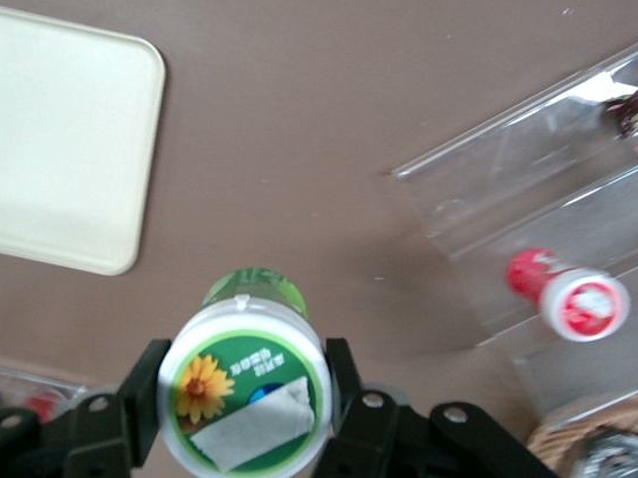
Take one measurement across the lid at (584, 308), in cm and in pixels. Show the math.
True size ≈ 5.7 cm
Opposite edges: (584, 269), (584, 341)
Apparent size = 341 − 269 = 72 px
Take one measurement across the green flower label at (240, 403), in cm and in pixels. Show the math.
True size ≈ 4.4 cm
Opposite edges: (174, 417), (319, 388)
Apparent size = √((319 − 174)² + (417 − 388)²) = 148 px
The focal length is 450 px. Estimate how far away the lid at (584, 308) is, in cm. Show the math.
Depth = focal length × true size ÷ apparent size = 450 × 5.7 ÷ 72 = 35.6 cm
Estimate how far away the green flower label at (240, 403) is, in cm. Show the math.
Depth = focal length × true size ÷ apparent size = 450 × 4.4 ÷ 148 = 13.4 cm
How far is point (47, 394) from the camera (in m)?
0.56
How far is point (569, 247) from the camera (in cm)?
50.5
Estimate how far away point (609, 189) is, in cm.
49.4
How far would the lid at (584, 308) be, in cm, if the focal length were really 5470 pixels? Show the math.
Depth = focal length × true size ÷ apparent size = 5470 × 5.7 ÷ 72 = 433.0 cm
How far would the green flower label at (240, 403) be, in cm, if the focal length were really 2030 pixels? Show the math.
Depth = focal length × true size ÷ apparent size = 2030 × 4.4 ÷ 148 = 60.4 cm
